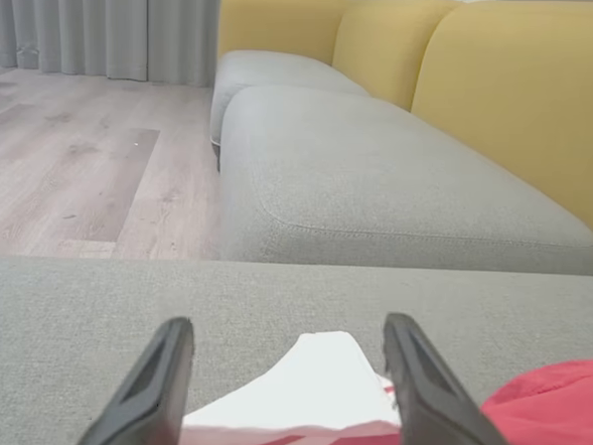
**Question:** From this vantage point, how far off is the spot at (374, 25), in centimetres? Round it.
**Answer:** 215

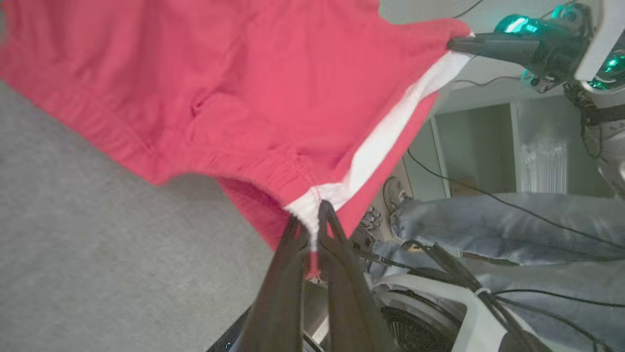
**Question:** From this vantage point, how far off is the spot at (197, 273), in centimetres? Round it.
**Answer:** 18

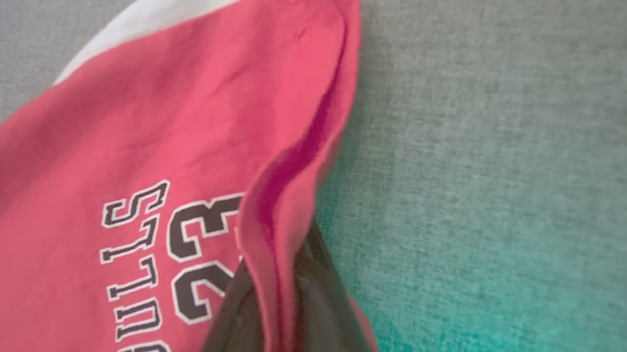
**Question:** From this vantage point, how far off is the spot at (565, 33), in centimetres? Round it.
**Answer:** 8

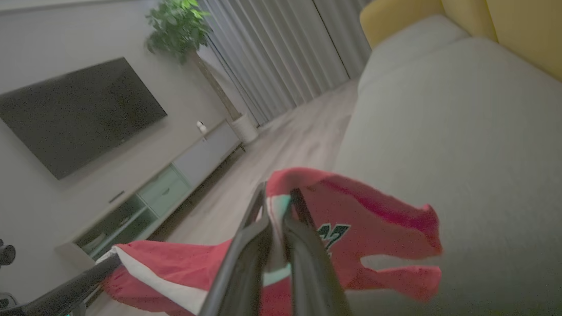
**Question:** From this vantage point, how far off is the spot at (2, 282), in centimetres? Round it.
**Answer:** 149

